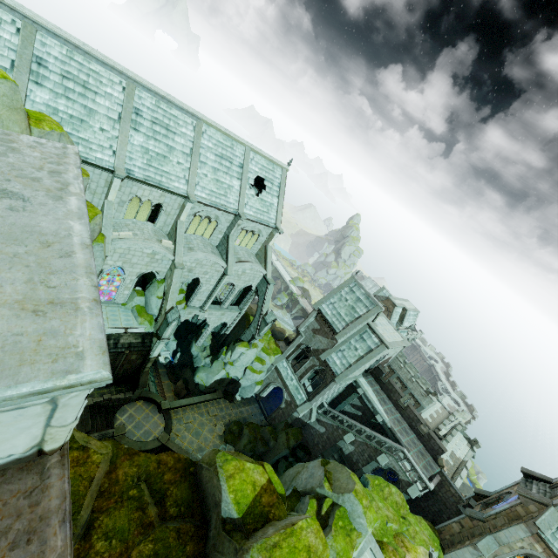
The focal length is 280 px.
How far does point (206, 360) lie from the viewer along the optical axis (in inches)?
1441

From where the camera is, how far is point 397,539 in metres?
20.9

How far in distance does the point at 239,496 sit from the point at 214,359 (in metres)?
25.8

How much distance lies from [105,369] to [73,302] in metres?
0.42

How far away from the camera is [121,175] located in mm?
21016

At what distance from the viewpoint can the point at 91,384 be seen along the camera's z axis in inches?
48.4

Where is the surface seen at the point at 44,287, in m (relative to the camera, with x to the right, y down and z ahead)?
(-1.19, 0.04, 1.41)

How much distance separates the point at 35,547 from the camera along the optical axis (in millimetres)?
1314

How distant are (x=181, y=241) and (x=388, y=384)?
1152 inches

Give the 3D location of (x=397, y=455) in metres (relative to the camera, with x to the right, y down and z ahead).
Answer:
(11.53, 17.23, 27.23)

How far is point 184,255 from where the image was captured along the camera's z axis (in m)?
26.5

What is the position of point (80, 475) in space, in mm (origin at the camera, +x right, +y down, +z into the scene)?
(-7587, 7520, 10672)

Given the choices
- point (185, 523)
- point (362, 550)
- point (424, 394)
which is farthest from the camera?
point (424, 394)

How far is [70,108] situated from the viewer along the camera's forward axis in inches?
762

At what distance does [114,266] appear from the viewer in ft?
76.7

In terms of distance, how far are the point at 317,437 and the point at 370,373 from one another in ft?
33.6

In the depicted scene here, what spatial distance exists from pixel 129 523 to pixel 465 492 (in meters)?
72.0

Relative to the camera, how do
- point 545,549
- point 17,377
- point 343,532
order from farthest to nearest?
point 545,549 > point 343,532 > point 17,377

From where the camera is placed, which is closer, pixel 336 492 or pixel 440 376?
pixel 336 492

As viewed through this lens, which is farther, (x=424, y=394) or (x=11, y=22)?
(x=424, y=394)

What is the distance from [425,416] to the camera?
179 feet

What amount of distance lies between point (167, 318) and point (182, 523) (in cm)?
1586
